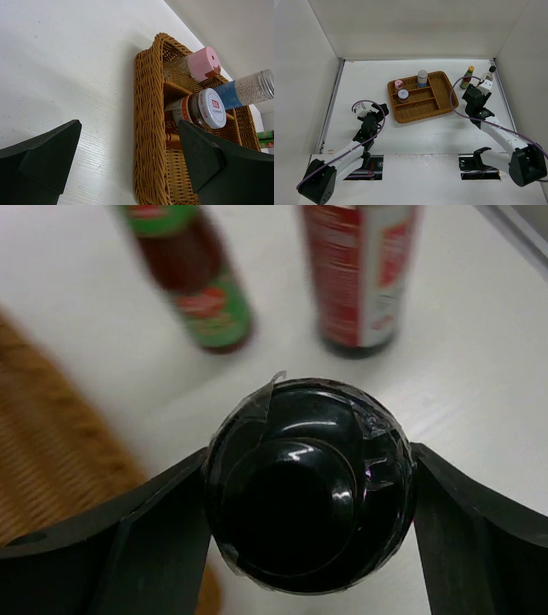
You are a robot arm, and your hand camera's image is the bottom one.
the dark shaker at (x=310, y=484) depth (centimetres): 9.9
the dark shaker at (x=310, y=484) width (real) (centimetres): 5.5
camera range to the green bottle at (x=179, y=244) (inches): 8.8
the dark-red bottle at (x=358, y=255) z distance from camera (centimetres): 20.8
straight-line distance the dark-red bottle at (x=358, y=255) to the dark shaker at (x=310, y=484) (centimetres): 14.2
